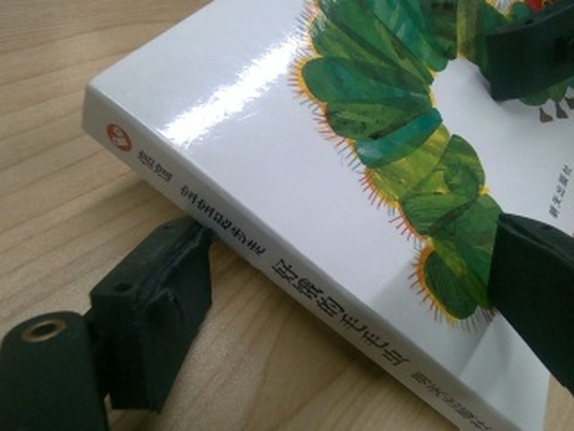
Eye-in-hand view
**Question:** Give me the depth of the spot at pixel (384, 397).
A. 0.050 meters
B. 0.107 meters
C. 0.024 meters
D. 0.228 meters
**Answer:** B

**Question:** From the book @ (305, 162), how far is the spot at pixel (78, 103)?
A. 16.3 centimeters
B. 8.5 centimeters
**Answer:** B

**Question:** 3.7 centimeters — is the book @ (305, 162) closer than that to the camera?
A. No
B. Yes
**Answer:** A

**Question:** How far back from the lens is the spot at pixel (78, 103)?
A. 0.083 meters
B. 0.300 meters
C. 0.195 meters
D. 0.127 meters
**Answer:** D

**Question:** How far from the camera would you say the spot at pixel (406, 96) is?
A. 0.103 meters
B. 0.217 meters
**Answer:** A

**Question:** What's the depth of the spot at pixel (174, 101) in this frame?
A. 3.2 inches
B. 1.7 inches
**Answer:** A

